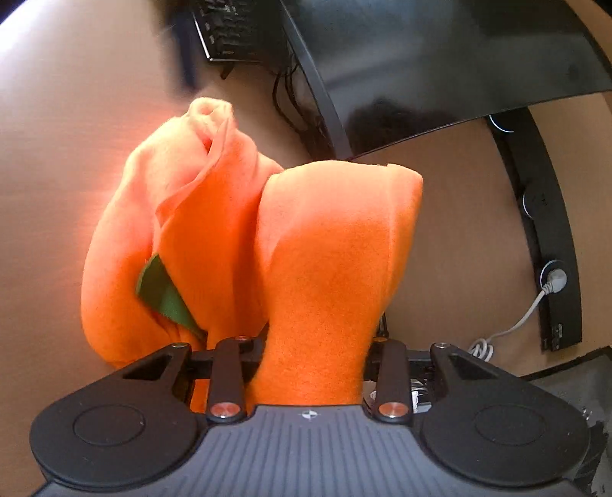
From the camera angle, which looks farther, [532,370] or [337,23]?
[532,370]

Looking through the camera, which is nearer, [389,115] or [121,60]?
[121,60]

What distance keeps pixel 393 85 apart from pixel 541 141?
0.974ft

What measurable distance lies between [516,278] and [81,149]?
0.551 meters

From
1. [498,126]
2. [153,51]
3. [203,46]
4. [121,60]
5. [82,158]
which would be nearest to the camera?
[82,158]

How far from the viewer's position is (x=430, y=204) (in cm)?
42.6

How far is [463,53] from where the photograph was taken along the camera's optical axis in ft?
0.678

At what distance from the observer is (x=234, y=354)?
0.085 meters

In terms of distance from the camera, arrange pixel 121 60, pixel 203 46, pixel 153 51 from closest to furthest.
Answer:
pixel 121 60 → pixel 153 51 → pixel 203 46

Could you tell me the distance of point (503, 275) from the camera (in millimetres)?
385

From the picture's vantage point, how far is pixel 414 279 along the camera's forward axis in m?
0.454

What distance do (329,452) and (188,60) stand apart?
0.345 m

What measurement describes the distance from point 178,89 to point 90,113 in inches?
4.10

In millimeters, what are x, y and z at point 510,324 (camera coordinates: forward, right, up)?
(385, 338, -106)

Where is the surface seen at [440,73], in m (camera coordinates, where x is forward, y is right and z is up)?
(0.220, 0.132, 0.188)

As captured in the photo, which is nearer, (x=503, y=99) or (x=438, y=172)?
(x=503, y=99)

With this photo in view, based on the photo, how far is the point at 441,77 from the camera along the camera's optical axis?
220 millimetres

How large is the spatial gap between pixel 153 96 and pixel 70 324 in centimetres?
19.4

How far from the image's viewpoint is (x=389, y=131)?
24.9cm

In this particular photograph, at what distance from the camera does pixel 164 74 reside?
20.5 cm

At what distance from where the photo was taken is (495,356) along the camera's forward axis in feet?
1.308

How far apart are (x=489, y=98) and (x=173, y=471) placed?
12.82 inches

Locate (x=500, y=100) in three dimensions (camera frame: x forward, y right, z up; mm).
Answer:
(200, 186, 156)
